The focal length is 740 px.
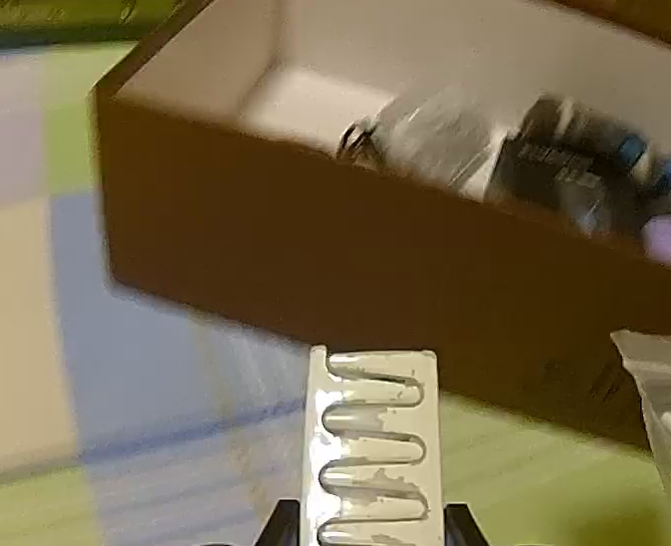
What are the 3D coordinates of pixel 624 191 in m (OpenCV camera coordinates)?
(0.172, -0.051, 0.421)

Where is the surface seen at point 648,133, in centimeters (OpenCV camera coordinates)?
(21.8, -10.2, 48.4)

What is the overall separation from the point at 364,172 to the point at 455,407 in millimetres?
137

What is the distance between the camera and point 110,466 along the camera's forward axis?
30.8 centimetres

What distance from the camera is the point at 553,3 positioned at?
0.449m

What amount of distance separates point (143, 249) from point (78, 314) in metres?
0.053

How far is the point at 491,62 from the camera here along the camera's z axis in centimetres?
49.0

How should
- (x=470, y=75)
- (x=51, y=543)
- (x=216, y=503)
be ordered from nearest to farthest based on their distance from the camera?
1. (x=51, y=543)
2. (x=216, y=503)
3. (x=470, y=75)

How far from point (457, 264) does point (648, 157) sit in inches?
7.92

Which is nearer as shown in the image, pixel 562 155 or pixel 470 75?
pixel 562 155

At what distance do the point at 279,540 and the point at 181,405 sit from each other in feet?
0.736

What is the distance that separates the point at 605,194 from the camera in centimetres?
41.3

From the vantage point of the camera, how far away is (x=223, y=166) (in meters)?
0.298

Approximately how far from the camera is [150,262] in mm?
352

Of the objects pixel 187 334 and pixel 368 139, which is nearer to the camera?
pixel 187 334

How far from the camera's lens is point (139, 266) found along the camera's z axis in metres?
0.358

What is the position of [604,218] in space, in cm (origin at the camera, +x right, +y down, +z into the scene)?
(15.0, -3.2, 39.7)

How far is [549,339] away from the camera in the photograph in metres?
0.311

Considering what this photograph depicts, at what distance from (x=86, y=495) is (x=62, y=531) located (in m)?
0.020

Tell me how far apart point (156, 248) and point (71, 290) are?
65mm

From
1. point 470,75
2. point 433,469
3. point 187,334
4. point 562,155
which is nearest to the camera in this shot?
point 433,469

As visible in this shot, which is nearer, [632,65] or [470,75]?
[632,65]

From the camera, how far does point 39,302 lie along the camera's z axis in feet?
1.197
